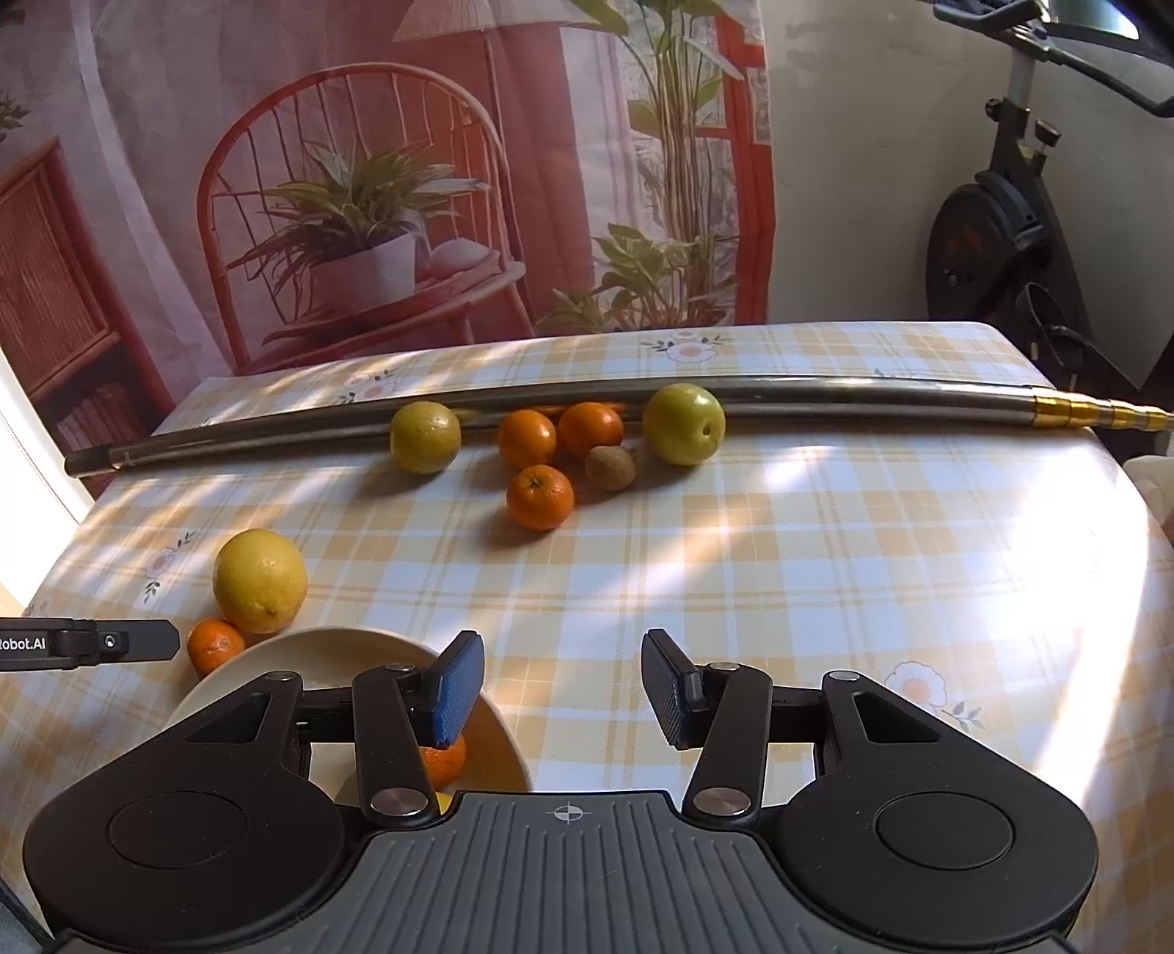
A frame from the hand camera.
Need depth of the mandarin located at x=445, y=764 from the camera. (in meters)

0.19

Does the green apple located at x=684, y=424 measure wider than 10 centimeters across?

nope

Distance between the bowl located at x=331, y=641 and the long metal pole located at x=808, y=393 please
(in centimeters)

31

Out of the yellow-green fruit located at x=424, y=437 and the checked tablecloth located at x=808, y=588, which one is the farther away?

yellow-green fruit

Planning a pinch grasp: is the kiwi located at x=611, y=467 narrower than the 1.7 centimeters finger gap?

nope

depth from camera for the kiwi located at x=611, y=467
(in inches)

12

